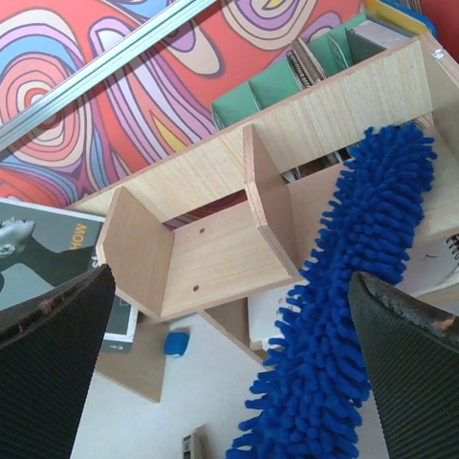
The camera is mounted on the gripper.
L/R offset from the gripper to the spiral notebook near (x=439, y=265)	Right 24 cm.
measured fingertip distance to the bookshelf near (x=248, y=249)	31 cm.
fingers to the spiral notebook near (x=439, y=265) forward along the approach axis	17 cm.
